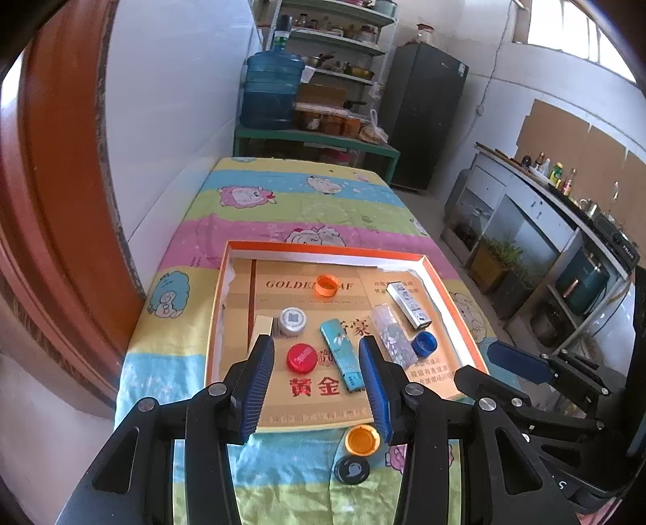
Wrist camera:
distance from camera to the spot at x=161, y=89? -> Roughly 8 in.
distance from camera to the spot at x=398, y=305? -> Roughly 13 in.
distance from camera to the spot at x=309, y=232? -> Roughly 16 in.
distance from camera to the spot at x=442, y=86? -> Roughly 59 in.
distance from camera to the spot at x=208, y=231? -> Roughly 14 in.
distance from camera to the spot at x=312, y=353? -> Roughly 9 in.
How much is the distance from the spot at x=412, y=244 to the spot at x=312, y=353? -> Just about 13 in.
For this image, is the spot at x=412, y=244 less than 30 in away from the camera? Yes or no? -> Yes.
